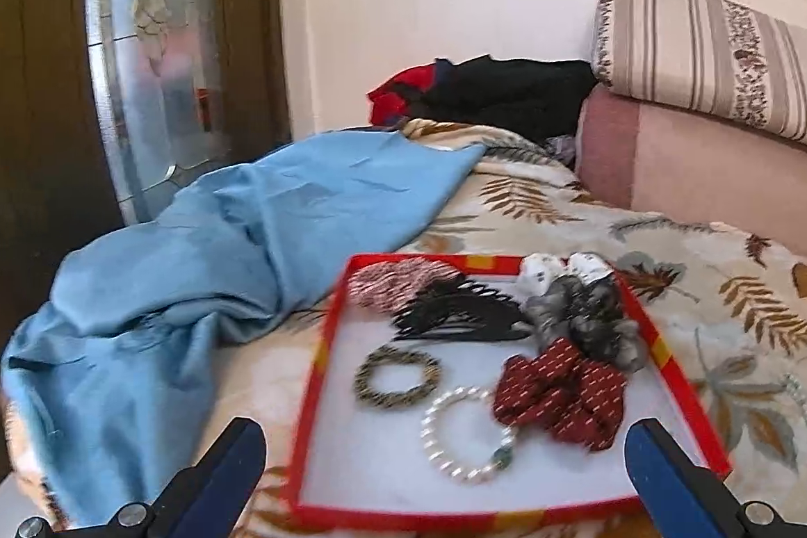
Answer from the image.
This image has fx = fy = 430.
<question>Is the red checked scrunchie @ column 563, row 392 too wide to be grasped by fingers that can open only to 4 cm?</question>
<answer>yes</answer>
<question>In the picture, does the path from the red checked scrunchie @ column 563, row 392 to the striped pillow @ column 679, row 47 go down or up?</question>
<answer>up</answer>
<question>In the wrist camera image, does the blue cloth @ column 108, row 377 need to be moved right or left to be at the red tray @ column 363, row 470?</question>
<answer>right</answer>
<question>When the red tray @ column 363, row 470 is the comparison point, does the striped pillow @ column 679, row 47 sit farther from the camera or closer to it?</question>
<answer>farther</answer>
<question>Given the blue cloth @ column 108, row 377, is the striped pillow @ column 679, row 47 left or right of it in the image?</question>
<answer>right</answer>
